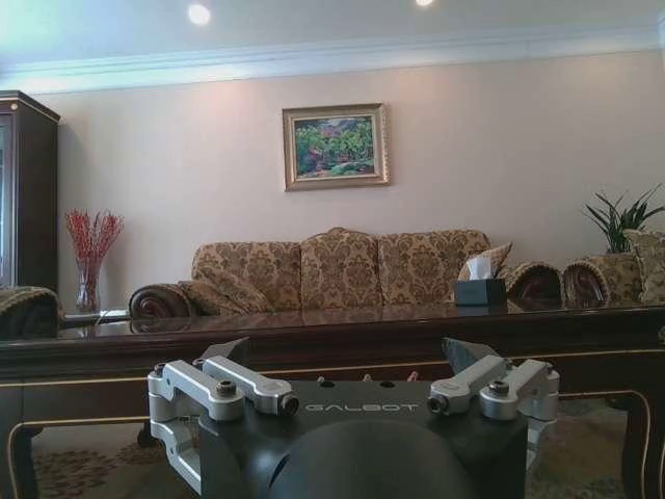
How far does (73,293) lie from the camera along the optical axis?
316.4cm

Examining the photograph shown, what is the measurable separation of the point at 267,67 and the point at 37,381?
2.92 meters

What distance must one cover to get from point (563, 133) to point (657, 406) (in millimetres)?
2762

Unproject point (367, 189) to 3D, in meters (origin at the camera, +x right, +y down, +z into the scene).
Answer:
(0.312, -0.488, 3.151)

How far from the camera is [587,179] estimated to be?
309.3 centimetres

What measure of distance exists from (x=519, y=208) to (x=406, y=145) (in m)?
0.98

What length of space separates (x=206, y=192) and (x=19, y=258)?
1.34 m

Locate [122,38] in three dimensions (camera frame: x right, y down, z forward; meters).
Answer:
(-1.550, -1.621, 3.050)

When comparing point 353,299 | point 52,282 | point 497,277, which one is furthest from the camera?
point 52,282

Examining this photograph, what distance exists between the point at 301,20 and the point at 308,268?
5.981 feet

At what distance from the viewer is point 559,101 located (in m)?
3.16

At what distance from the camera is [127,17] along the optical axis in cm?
282.2

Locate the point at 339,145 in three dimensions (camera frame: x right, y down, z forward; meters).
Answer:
(0.096, -0.844, 3.183)

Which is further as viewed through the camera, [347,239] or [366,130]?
[366,130]

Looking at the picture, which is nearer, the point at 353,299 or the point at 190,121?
the point at 353,299

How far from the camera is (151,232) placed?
3.17m

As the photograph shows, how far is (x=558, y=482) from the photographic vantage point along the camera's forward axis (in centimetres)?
116.6

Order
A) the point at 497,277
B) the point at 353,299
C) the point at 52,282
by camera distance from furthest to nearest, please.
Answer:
the point at 52,282 → the point at 353,299 → the point at 497,277

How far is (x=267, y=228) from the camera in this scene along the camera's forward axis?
10.324ft

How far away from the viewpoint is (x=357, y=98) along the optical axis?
3221 millimetres

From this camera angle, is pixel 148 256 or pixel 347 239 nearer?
pixel 347 239

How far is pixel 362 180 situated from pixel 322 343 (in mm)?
2343

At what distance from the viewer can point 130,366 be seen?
38.46 inches
